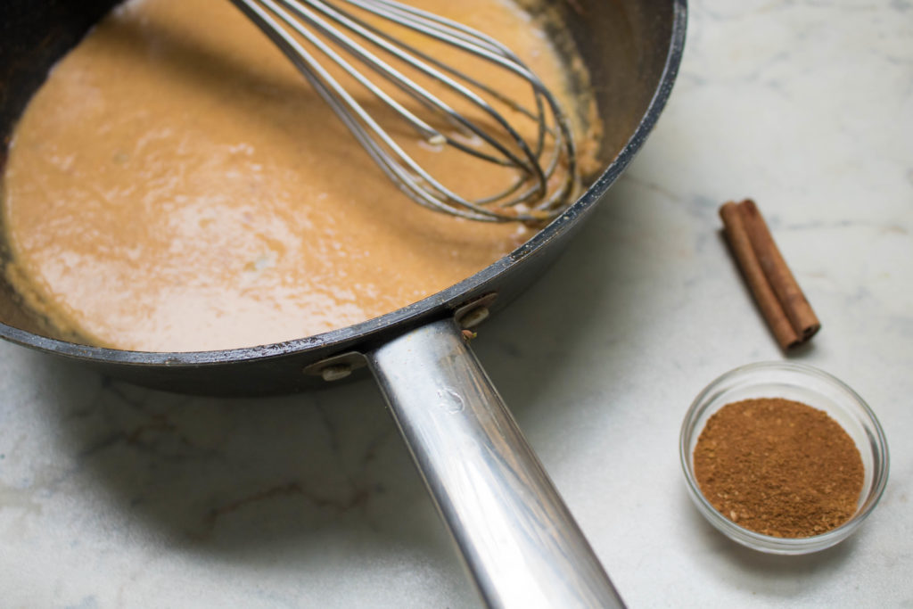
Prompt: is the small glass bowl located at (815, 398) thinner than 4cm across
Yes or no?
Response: no

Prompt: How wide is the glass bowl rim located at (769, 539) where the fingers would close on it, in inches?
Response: about 3.0in

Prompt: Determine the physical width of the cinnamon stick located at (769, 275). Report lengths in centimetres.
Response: about 1.7cm

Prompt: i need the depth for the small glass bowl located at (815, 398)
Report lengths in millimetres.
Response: about 482mm

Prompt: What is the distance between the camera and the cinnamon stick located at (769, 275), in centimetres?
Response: about 50.0cm

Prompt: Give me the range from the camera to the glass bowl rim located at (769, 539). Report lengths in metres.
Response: about 0.440m

